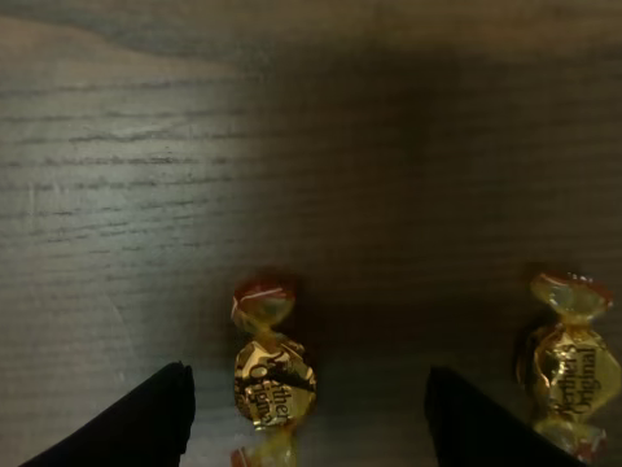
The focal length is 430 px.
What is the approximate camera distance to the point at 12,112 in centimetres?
10.5

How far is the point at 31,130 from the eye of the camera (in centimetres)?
10.6

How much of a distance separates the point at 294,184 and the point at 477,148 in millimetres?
51

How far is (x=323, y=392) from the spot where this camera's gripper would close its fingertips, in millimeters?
27

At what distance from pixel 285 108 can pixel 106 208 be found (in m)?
0.05

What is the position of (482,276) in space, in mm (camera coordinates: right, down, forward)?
(49, 12, 120)

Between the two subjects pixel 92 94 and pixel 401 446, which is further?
pixel 401 446

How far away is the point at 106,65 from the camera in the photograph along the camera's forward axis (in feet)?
0.34

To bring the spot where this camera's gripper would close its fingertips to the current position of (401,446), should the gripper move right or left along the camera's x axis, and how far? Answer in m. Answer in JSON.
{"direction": "right", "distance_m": 0.026}

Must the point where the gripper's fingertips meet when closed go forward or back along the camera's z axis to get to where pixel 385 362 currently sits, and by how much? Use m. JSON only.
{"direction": "forward", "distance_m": 0.023}

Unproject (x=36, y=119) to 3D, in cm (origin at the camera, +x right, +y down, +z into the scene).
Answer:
(-6.8, -2.8, 10.5)

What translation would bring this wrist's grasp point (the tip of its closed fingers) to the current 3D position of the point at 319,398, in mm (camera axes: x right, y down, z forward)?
(1, 16, 23)

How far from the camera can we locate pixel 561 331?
0.364ft

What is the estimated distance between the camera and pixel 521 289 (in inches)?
4.80

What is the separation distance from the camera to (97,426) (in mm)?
68

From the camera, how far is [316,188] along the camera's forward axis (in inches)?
4.46

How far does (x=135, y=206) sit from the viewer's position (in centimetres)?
11.0

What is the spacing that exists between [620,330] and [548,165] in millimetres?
56

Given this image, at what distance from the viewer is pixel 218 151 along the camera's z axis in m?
0.11

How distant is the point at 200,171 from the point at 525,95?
8.9 cm

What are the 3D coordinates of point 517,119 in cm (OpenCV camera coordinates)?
(5.6, -3.1, 11.5)

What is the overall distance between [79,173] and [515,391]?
0.14 m
